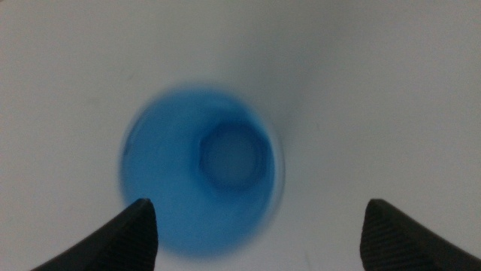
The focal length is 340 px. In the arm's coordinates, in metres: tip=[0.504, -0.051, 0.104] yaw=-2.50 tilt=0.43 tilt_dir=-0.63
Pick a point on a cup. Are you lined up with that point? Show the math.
Cup: pixel (204, 181)
Going straight down, the gripper lands at: (270, 198)
Gap right in the picture ≈ -0.042 m
Gap up in the picture ≈ 0.010 m
Picture right, in the arm's axes = (cos(yaw), sin(yaw)) = (cos(-2.50), sin(-2.50)) = (-0.801, -0.598)
Picture up, in the arm's axes = (-sin(yaw), cos(yaw)) = (0.598, -0.801)
Move = gap right · picture right + gap up · picture up = -0.042 · (-0.801, -0.598) + 0.010 · (0.598, -0.801) = (0.040, 0.017) m
Goal = tip + move = (0.504, -0.051) + (0.040, 0.017) = (0.544, -0.034) m
Length of the move = √(0.040² + 0.017²) = 0.043 m
Lined up (within 0.02 m)? 0.043 ≥ 0.02, so no
